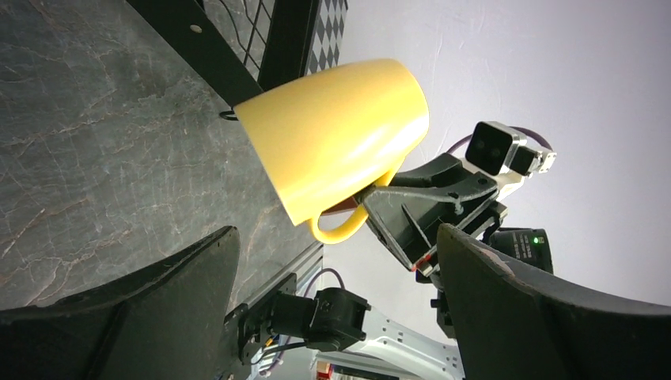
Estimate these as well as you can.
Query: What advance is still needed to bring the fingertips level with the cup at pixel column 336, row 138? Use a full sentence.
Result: The approach-axis offset between the TCP and the cup at pixel column 336, row 138 is 5.7 cm.
